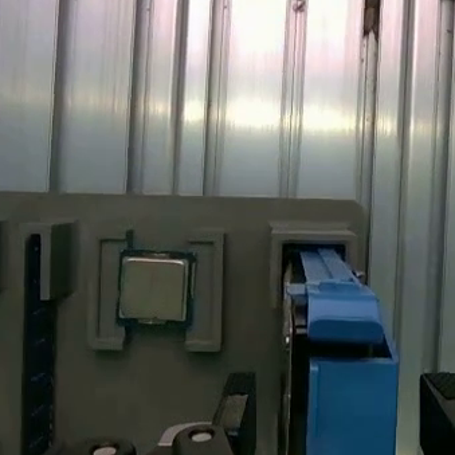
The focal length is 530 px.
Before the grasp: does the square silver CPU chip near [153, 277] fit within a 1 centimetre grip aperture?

Nope.

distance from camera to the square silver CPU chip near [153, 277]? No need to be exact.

10 inches.

